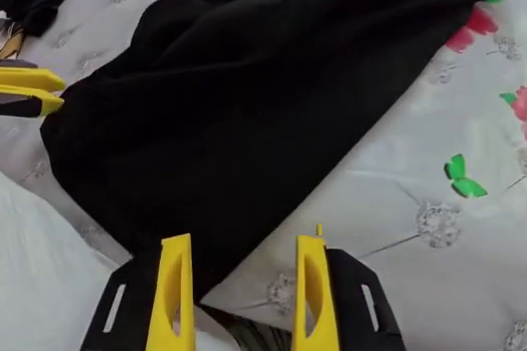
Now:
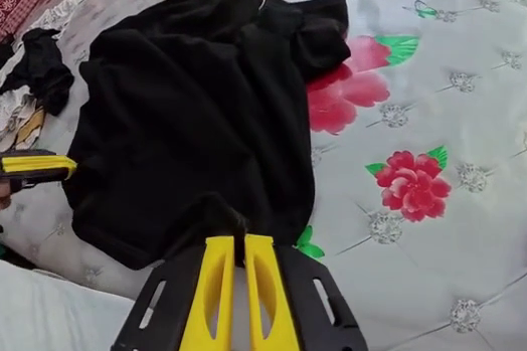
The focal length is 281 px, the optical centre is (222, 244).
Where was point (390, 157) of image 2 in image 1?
[517, 89]
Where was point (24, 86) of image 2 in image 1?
[0, 12]
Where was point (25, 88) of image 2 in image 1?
[1, 13]
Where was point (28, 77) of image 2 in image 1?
[6, 2]
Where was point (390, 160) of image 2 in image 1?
[518, 92]
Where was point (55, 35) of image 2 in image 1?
out of view
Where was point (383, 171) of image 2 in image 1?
[515, 102]
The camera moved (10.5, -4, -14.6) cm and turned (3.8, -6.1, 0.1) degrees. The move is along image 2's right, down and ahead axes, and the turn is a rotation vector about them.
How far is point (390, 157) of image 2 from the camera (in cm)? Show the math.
Match in image 1: (517, 89)
Lens distortion: too large to triangulate
Depth by eye ≈ 27.5 cm
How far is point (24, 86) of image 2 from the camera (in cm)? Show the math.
Match in image 1: (0, 12)
Lens distortion: too large to triangulate
Depth by eye ≈ 58.7 cm
